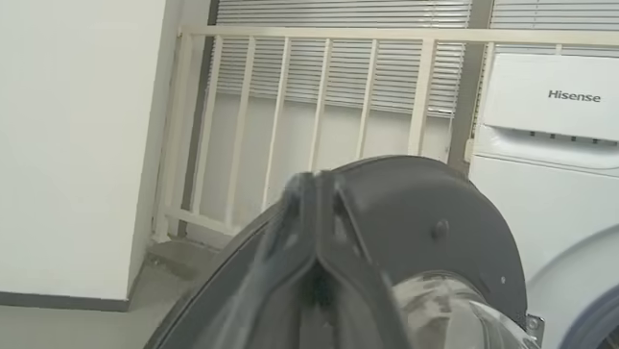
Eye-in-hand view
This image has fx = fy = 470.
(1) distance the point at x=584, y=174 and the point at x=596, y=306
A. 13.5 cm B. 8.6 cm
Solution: A. 13.5 cm
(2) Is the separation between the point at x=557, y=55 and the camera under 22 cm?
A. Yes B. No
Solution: B. No
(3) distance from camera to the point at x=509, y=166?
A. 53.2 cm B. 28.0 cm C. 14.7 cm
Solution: A. 53.2 cm
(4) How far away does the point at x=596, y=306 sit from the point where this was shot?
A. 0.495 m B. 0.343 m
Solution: A. 0.495 m
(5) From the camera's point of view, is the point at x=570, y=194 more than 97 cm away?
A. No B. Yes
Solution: A. No
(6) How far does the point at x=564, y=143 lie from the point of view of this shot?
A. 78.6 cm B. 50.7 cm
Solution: B. 50.7 cm
